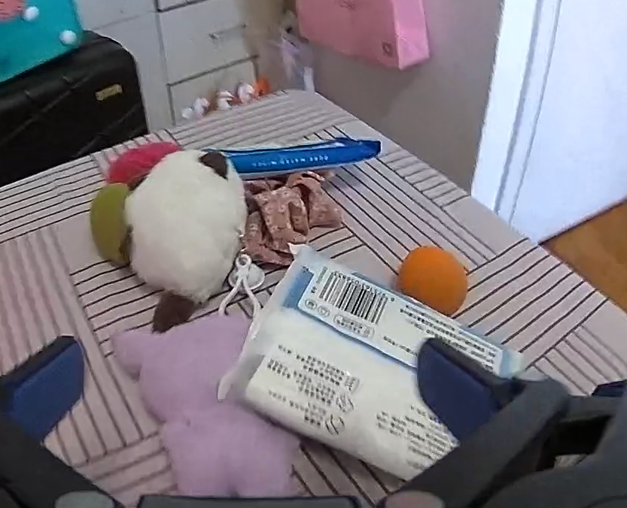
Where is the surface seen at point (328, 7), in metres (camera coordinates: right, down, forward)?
(0.039, -0.490, 1.050)

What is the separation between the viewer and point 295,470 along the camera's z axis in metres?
0.256

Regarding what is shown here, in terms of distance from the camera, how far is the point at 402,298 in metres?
0.285

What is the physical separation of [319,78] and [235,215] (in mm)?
1069

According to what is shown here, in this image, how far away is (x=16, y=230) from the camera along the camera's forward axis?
37.1 cm

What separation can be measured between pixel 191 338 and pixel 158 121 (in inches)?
44.07

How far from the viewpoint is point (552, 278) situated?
1.159 ft

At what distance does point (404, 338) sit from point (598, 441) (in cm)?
18.8

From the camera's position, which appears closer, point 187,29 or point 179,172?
point 179,172

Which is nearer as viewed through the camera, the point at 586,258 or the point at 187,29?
the point at 187,29

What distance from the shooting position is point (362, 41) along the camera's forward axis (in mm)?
1009

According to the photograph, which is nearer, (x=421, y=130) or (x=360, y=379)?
(x=360, y=379)

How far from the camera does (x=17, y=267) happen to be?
0.342 metres

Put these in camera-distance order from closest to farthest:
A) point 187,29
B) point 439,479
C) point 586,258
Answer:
point 439,479, point 187,29, point 586,258

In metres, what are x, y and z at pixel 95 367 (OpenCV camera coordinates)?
(-0.119, 0.065, 0.291)

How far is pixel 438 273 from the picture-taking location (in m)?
0.311

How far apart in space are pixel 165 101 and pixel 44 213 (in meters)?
0.941

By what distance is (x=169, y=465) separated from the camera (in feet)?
0.826

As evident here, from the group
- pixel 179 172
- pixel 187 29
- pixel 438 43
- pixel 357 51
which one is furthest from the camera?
pixel 187 29

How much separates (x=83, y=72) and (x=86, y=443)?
78.7cm

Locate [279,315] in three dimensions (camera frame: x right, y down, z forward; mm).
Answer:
(-15, 28, 261)

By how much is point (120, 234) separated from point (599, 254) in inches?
51.31

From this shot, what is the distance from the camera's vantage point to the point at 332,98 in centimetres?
129.9
